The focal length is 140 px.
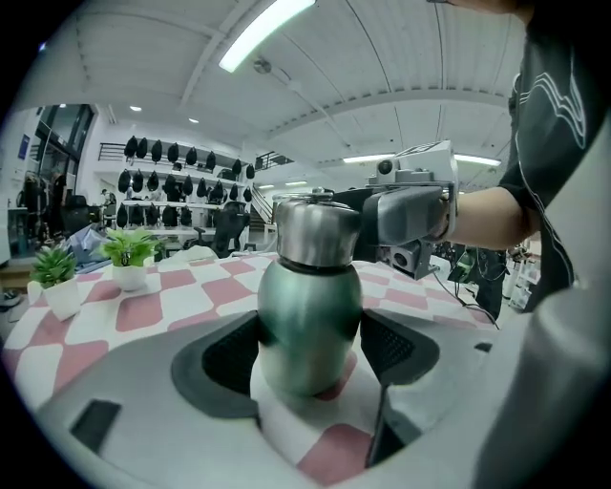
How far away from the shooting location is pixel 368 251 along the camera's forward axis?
150 millimetres

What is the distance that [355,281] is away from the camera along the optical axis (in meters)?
0.089

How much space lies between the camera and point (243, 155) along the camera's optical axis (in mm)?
2586

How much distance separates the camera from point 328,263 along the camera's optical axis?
0.080 m

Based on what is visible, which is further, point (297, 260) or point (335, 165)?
point (335, 165)

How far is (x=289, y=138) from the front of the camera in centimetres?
302.5

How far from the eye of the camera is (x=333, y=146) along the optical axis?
10.511 feet

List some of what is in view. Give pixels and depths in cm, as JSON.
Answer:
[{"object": "green metal bottle", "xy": [310, 325], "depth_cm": 7.3}, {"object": "steel lid", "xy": [314, 229], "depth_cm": 7.6}]

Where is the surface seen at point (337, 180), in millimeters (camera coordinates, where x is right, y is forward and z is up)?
(1071, 4931, 2232)

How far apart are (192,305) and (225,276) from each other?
10.8 centimetres

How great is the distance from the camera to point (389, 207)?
0.069 meters

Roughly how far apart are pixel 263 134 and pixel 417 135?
10.666 ft

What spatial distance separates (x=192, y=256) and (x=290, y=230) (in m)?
2.075

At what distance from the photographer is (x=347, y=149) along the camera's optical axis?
3229mm

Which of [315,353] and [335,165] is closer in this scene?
[315,353]

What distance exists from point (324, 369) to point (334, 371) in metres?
0.013

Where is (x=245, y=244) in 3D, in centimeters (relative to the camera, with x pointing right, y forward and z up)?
(-64.6, 143.3, -3.6)

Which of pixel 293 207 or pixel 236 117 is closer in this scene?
pixel 293 207
